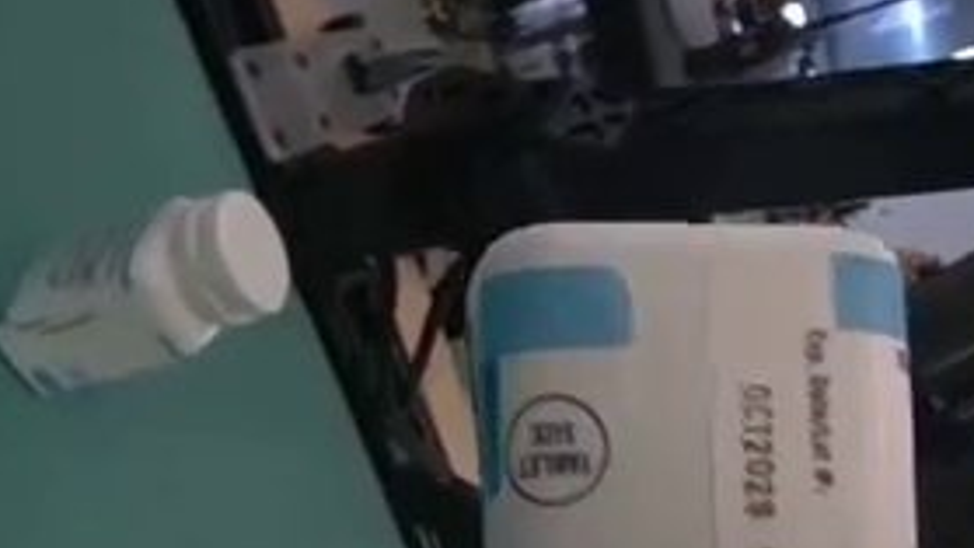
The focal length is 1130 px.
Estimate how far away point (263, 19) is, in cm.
56.5
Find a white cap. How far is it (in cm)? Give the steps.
Position in the image: (232, 260)
Opposite edges: (232, 193), (232, 322)
Apparent size = 322 - 193 = 129 px
Actual size ~ 4.0 cm
Depth = focal length * actual size / apparent size = 1130 * 4.0 / 129 = 35.0 cm
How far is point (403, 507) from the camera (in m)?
0.605
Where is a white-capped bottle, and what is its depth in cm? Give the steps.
Position in the image: (130, 294)
Opposite edges: (2, 348), (278, 239)
Apparent size = sqrt((278 - 2)**2 + (348 - 239)**2) = 297 px
Actual size ~ 9.3 cm
Depth = focal length * actual size / apparent size = 1130 * 9.3 / 297 = 35.4 cm
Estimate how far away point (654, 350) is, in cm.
8.7
